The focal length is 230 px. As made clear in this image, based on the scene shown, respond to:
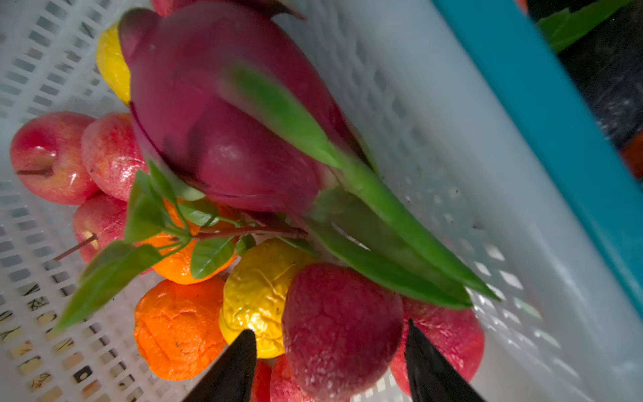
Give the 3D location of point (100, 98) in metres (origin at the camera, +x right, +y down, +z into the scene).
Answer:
(-0.175, -0.080, 0.176)

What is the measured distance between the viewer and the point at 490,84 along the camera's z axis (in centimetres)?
5.5

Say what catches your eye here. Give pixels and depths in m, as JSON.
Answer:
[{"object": "apple", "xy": [341, 327], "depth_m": 0.083}]

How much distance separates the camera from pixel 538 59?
0.052 meters

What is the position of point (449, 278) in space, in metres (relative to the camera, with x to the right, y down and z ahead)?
(0.048, 0.026, 0.089)

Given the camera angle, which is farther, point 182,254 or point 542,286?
point 182,254

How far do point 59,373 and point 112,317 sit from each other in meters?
0.036

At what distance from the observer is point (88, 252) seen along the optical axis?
16.0 centimetres

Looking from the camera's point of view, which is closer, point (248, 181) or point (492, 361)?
point (248, 181)

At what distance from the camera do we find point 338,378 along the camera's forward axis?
0.081 m

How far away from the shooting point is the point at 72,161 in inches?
6.01

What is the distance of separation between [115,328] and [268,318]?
0.141 metres

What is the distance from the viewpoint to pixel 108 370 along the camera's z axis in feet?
0.517

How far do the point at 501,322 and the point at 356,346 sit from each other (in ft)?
0.219

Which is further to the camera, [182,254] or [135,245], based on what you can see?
[182,254]

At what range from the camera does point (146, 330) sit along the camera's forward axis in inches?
6.00

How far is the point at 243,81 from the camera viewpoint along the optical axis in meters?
0.073

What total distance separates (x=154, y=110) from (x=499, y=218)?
0.123m
